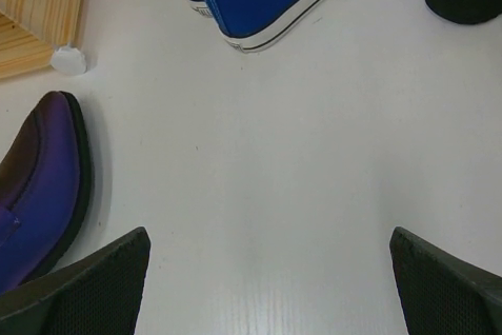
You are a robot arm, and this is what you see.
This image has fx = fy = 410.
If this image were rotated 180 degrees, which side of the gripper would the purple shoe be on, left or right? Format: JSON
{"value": "right"}
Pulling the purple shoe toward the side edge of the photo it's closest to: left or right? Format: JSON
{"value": "left"}
